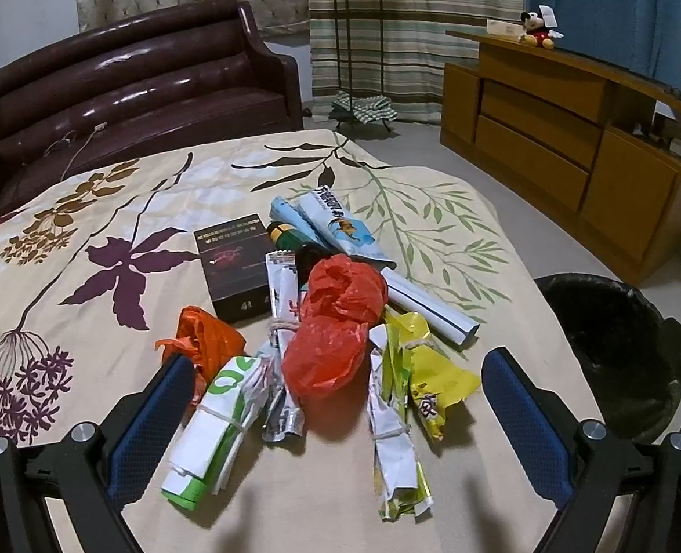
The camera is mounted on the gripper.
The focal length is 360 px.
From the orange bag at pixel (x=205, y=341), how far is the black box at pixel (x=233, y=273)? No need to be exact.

about 0.06m

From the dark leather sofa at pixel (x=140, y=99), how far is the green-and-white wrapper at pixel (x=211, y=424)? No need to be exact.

about 2.11m

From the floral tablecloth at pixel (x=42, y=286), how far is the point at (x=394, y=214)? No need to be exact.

about 0.34m

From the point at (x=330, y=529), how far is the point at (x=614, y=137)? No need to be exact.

about 1.32m

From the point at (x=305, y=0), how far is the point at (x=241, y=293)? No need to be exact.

about 2.48m

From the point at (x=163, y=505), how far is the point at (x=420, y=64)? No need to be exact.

about 2.36m

